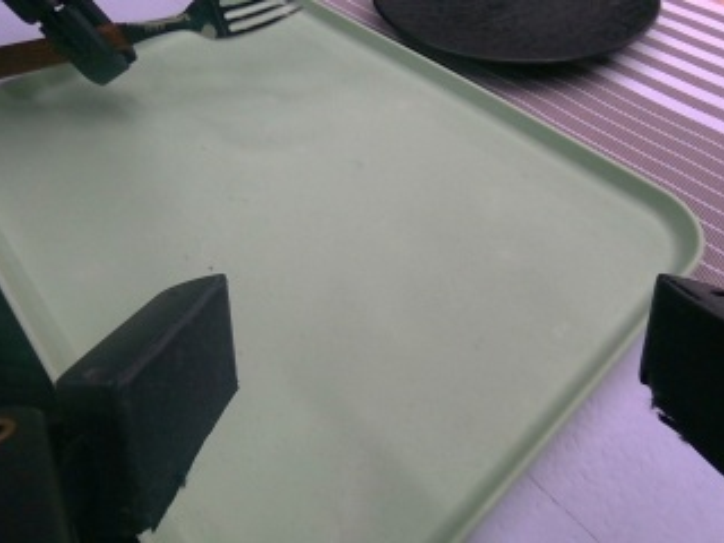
Looking through the camera, the point at (207, 311) is about 3.3in away.
Along the camera's viewing axis, the point at (516, 510) is 6.8in out.
In camera coordinates, the point at (324, 109) has a depth of 12.2in.
The distance from the camera to the point at (80, 406) is 2.5in.
In the real scene, the point at (80, 406) and the point at (207, 311) are separated by 1.0in, point to point.
The distance between the camera and the point at (654, 240) comes out to 9.1in.
The photo places the point at (322, 304) at a depth of 8.9in.
